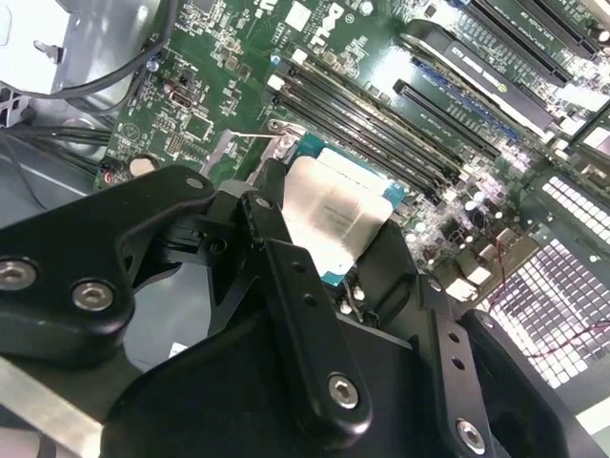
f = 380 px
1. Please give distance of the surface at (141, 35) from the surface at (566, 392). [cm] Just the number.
34.9
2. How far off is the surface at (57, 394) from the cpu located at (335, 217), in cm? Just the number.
10.7
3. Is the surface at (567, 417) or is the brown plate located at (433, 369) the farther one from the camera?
No brown plate in this image
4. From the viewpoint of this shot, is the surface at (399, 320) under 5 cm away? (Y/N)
N
